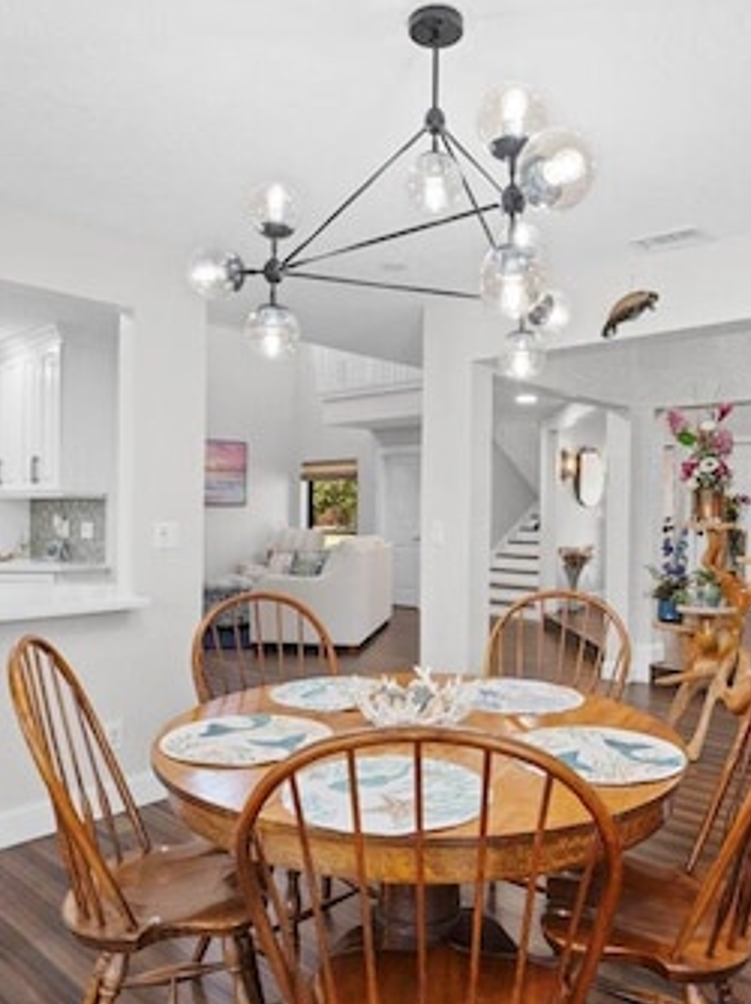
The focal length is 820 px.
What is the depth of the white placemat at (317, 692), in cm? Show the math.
Opposite edges: (269, 697), (364, 691)
Actual span ≈ 27.2 cm
Apparent span = √((364 − 269)² + (697 − 691)²) = 95 px
Distance = focal length × actual span ÷ apparent span = 820 × 27.2 ÷ 95 = 234.8 cm
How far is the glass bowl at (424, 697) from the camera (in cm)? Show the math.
Opposite edges: (358, 700), (477, 697)
Actual span ≈ 29.3 cm
Apparent span = √((477 − 358)² + (700 − 697)²) = 119 px
Distance = focal length × actual span ÷ apparent span = 820 × 29.3 ÷ 119 = 201.9 cm
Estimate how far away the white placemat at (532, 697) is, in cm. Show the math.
Opposite edges: (468, 693), (583, 703)
Actual span ≈ 33.2 cm
Apparent span = √((583 − 468)² + (703 − 693)²) = 115 px
Distance = focal length × actual span ÷ apparent span = 820 × 33.2 ÷ 115 = 236.7 cm
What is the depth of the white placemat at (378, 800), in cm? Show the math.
Opposite edges: (296, 795), (482, 795)
Actual span ≈ 34.3 cm
Apparent span = 482 − 296 = 186 px
Distance = focal length × actual span ÷ apparent span = 820 × 34.3 ÷ 186 = 151.2 cm
